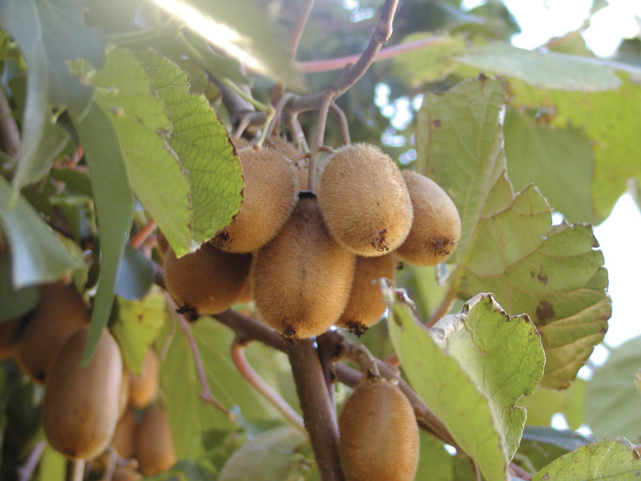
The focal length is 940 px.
From where the picture was taken, the cluster of kiwifruit seen at x=315, y=240 is about 362 millimeters away.
The kiwifruit seen at x=303, y=274 sits 352 millimeters from the camera.
Comparing the fruit stem seen at x=198, y=361 and the large green leaf seen at x=511, y=231, the more distant object is the fruit stem.
The straight-line distance between the kiwifruit seen at x=303, y=274 and the large green leaf seen at x=511, y=231 is 120 millimeters.
